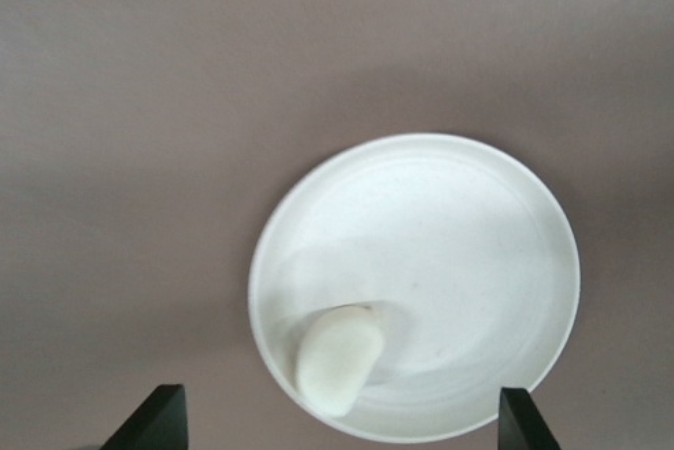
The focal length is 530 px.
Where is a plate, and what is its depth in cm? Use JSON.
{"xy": [460, 246], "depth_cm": 33.1}
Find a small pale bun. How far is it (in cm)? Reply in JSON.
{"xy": [339, 358], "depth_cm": 30.5}
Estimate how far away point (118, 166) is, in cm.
30.5
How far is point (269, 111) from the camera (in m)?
0.304
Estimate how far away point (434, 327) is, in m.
0.345
